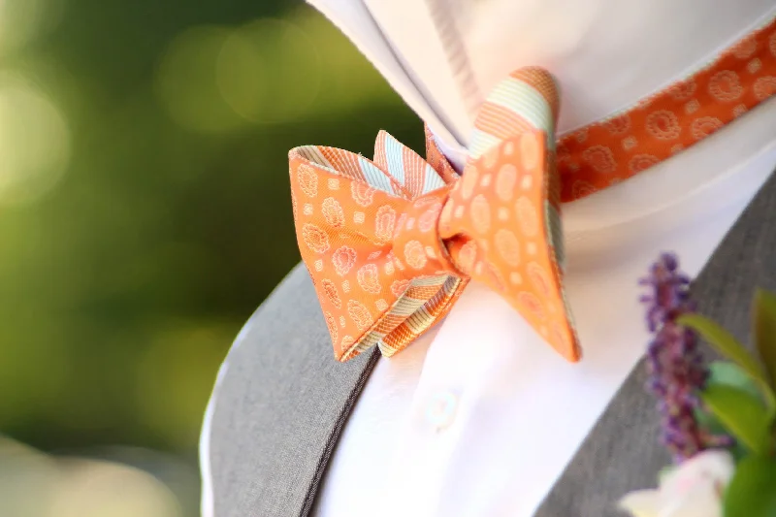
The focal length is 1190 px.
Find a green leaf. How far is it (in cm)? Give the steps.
Location: (739, 415)
Opposite edges: (707, 384), (768, 444)
Size in the image = sqrt((768 - 707)^2 + (444 - 384)^2) = 86 px
Actual size: about 2.9 cm
Depth = focal length * actual size / size in the image = 1190 * 2.9 / 86 = 40.1 cm
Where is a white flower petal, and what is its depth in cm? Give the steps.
Location: (698, 473)
Opposite edges: (661, 490), (732, 460)
Size in the image = sqrt((732 - 661)^2 + (490 - 460)^2) = 77 px
Actual size: about 2.7 cm
Depth = focal length * actual size / size in the image = 1190 * 2.7 / 77 = 41.7 cm
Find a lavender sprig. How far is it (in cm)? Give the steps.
Location: (676, 362)
Opposite edges: (661, 257), (690, 457)
Size in the image = sqrt((690 - 661)^2 + (457 - 257)^2) = 202 px
Actual size: about 7.1 cm
Depth = focal length * actual size / size in the image = 1190 * 7.1 / 202 = 41.8 cm
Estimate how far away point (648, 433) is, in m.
0.566
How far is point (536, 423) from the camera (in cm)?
61.1
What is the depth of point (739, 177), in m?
0.605
